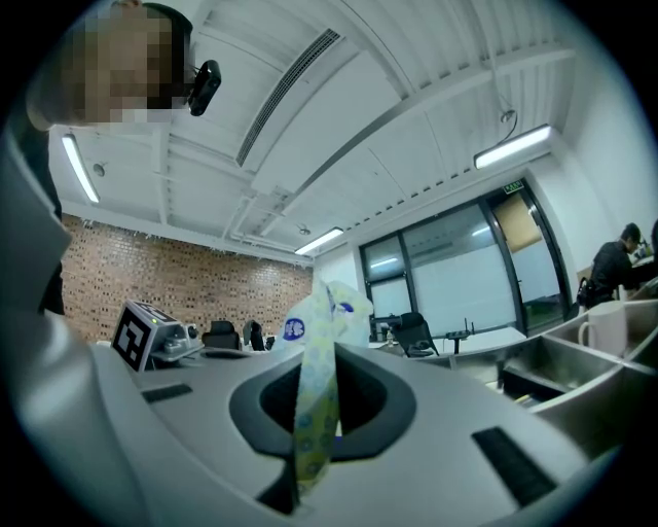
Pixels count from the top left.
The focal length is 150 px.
[request] So how far away from us is the spot at (217, 204) in this picture (cm)?
[reply] Looks like 207 cm.
[request] Which sits further from the lens, the spot at (363, 197) or the spot at (236, 313)?
[reply] Looks like the spot at (236, 313).
[request] What depth does the camera see the spot at (404, 266) at (cm)?
[reply] It's roughly 280 cm from the lens.
[request] The spot at (363, 197) and the spot at (236, 313): distance (cm)?
[reply] About 324 cm.
[request] What's the z-distance of the spot at (423, 312) from the camera (cm)?
[reply] About 245 cm from the camera.
